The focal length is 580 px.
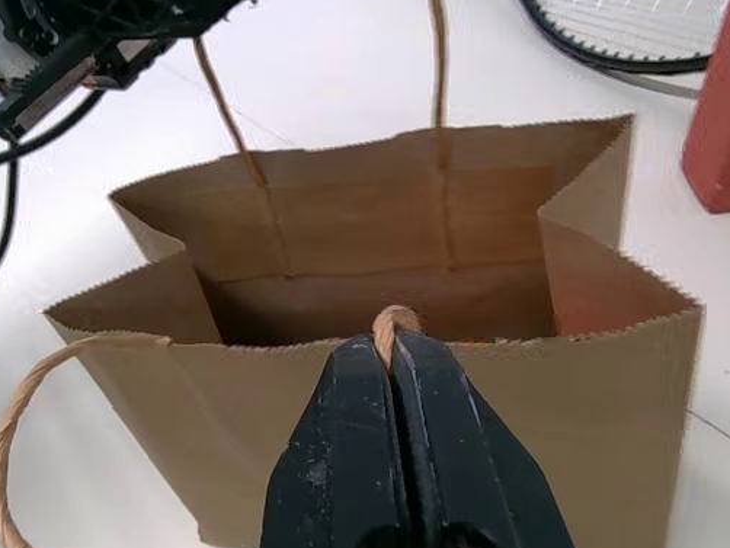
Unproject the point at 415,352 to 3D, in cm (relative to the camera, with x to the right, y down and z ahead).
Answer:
(0.7, 1.2, 8.5)

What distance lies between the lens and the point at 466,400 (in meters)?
0.07

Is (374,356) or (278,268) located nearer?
(374,356)

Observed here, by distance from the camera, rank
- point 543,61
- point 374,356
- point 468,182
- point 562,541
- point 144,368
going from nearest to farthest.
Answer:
point 562,541 < point 374,356 < point 144,368 < point 468,182 < point 543,61

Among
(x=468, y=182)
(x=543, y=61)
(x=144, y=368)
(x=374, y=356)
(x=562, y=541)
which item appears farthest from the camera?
(x=543, y=61)

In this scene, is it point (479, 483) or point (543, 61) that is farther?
point (543, 61)

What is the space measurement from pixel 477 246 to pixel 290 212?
8.4 centimetres

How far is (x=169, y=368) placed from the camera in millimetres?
170

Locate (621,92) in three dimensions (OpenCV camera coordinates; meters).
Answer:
(0.207, -0.147, 0.481)

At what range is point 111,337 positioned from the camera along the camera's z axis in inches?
6.64

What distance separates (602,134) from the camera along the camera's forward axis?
21.6 cm

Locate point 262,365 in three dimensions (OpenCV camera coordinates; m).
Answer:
(-0.028, 0.025, 0.153)

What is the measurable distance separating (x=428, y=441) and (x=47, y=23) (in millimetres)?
217

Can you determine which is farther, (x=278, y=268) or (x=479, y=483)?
(x=278, y=268)

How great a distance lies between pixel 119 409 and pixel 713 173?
15.08 inches

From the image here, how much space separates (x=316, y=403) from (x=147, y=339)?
0.359 feet

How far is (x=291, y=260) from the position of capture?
271 millimetres

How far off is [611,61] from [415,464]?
51.4cm

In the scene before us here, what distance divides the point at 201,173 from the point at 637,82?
0.39 meters

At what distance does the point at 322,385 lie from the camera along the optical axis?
76 millimetres

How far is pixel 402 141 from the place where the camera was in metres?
0.23

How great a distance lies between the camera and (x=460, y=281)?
270 millimetres

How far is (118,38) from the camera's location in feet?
0.67
